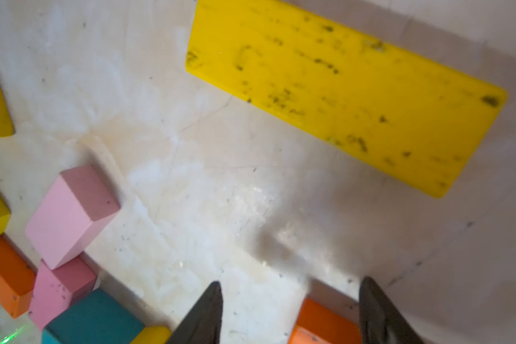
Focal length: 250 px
what's the side-to-side gap from the fingers to the yellow bar seen at (x=345, y=84)
17 mm to the right
how far forward must the claw go to be level with the yellow bar seen at (x=345, y=84)
10 mm
How far is the flat-lying orange bar seen at (x=322, y=342) from the end effector fingertips?
20 mm
How far up or down in the gripper frame must the TCP shift to be aligned with the yellow bar seen at (x=345, y=84)?
75 mm up
